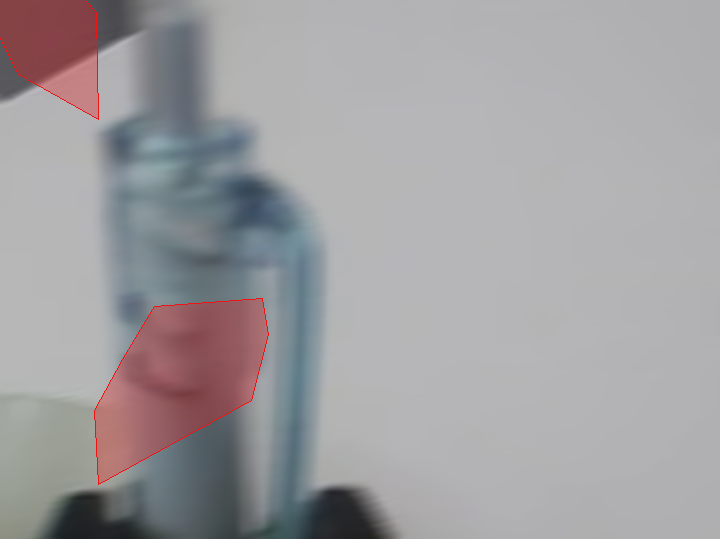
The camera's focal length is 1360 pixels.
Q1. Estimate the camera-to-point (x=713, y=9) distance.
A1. I'd estimate 80.0 cm.

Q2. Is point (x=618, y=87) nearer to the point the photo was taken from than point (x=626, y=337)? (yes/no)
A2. No

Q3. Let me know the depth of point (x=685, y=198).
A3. 64.3 cm from the camera.

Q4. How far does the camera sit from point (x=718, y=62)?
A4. The camera is 74.6 cm from point (x=718, y=62).

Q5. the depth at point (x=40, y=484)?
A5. It's 47.6 cm away.

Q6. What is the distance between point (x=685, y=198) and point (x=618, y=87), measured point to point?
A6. Just about 11.6 cm.

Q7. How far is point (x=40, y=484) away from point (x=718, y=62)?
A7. It comes to 44.5 cm.

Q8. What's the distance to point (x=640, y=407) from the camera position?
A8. 52.8 cm, roughly.

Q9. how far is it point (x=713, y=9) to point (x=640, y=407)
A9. ~35.0 cm

